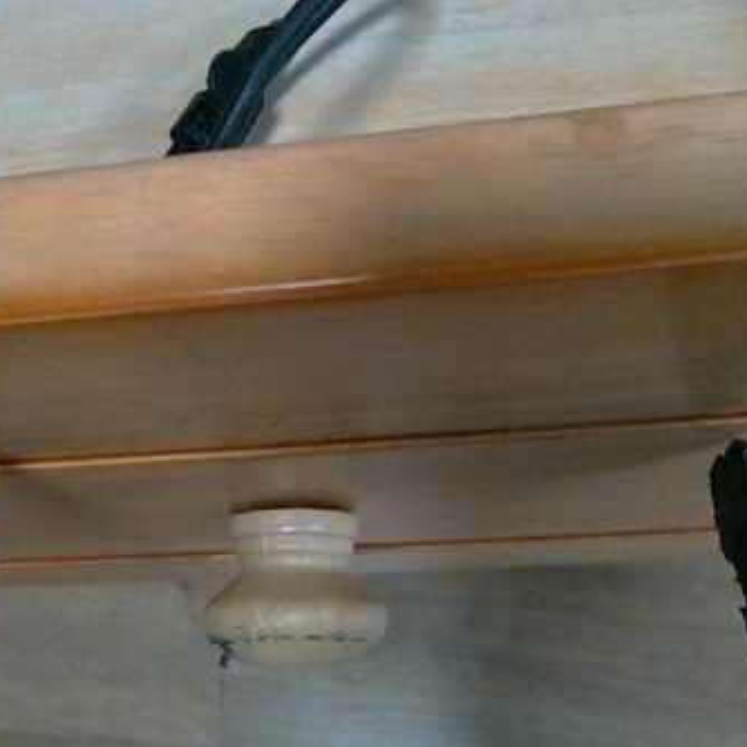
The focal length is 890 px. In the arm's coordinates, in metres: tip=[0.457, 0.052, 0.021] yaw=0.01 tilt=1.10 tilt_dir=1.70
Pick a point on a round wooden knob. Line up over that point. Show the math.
Round wooden knob: at (294, 582)
Spot straight below the gripper: (330, 461)
Offset right in the image ~ -0.008 m
Offset up in the image ~ -0.009 m
Image right, in the arm's axes = (cos(yaw), sin(yaw)) = (cos(0.01), sin(0.01)) = (1.000, 0.010)
Image up, in the arm's axes = (-sin(yaw), cos(yaw)) = (-0.010, 1.000)
Move = offset right * image right + offset up * image up = -0.008 * (1.000, 0.010) + (-0.009) * (-0.010, 1.000) = (-0.008, -0.009) m
New position = tip + move = (0.457, 0.052) + (-0.008, -0.009) = (0.449, 0.043) m
Distance to move = sqrt((-0.008)**2 + (-0.009)**2) = 0.012 m
Already lined up (within 0.02 m)? 0.012 < 0.02, so yes
